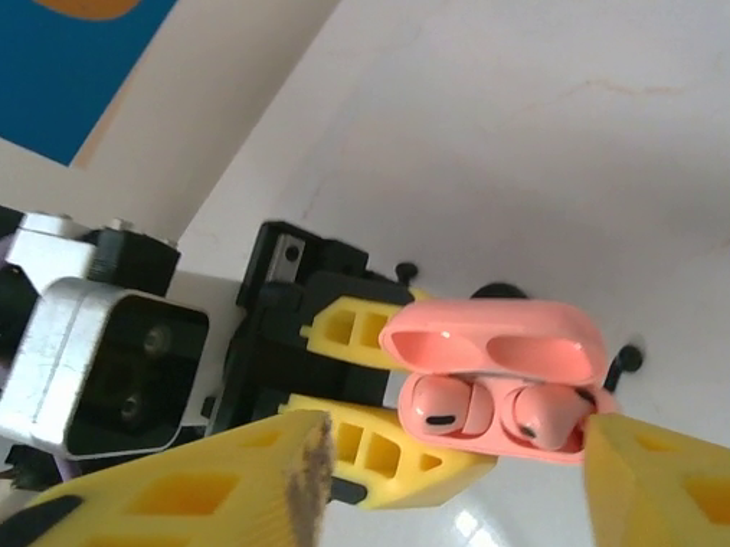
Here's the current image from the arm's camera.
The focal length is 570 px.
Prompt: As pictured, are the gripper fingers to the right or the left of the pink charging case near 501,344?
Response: Left

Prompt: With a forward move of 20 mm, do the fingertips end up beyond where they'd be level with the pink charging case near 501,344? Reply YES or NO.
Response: NO

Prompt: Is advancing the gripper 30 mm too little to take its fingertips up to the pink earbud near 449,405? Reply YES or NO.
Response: YES

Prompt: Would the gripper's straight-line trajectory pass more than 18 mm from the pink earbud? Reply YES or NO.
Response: YES

